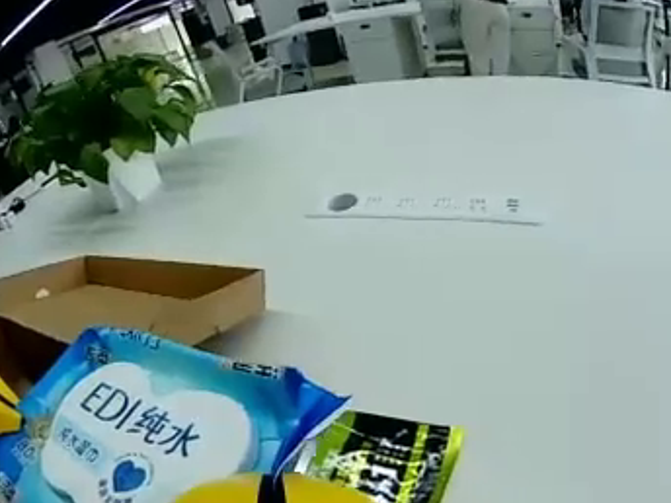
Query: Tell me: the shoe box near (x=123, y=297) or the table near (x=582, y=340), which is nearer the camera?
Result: Closer: the table
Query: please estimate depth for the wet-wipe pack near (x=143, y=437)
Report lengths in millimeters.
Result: Roughly 135 mm.
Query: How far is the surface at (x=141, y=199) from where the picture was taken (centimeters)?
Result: The camera is 73 cm from the surface at (x=141, y=199).
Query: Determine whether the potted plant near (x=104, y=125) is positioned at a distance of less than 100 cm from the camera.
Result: yes
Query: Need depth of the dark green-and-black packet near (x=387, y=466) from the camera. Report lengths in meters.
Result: 0.24 m or so.
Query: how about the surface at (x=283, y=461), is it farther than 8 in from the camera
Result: no
